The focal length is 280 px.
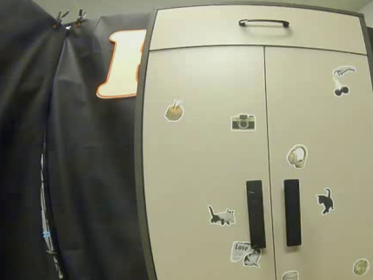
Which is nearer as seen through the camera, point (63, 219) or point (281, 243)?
point (281, 243)

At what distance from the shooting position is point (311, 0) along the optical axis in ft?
6.718

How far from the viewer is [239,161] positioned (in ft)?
1.662

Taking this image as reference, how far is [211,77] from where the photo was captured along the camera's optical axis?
0.553m

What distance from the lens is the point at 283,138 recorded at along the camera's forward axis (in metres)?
0.503

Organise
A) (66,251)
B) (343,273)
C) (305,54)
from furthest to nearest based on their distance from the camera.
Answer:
(66,251) → (305,54) → (343,273)

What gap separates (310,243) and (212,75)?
0.427m

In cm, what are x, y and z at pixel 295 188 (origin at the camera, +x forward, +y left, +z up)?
(45.7, -19.1, -9.5)

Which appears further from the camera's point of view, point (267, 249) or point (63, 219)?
point (63, 219)

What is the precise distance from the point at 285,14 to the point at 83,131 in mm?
737

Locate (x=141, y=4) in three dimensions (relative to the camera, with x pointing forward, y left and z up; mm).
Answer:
(2371, 542, 1479)

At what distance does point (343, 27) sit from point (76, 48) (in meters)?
0.928

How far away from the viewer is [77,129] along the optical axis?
36.99 inches

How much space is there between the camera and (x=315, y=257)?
0.447m

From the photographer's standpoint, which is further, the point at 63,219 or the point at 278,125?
the point at 63,219

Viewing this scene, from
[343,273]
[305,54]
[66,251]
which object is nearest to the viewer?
[343,273]

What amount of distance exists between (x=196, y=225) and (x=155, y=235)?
85 millimetres

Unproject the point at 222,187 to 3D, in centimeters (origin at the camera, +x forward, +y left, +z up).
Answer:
(50.3, -6.5, -9.9)

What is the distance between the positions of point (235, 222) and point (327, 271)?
224 mm

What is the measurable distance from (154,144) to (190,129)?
0.249 ft

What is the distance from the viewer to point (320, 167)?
480 millimetres

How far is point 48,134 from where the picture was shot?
0.906 m

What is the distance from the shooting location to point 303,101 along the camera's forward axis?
51.2 centimetres
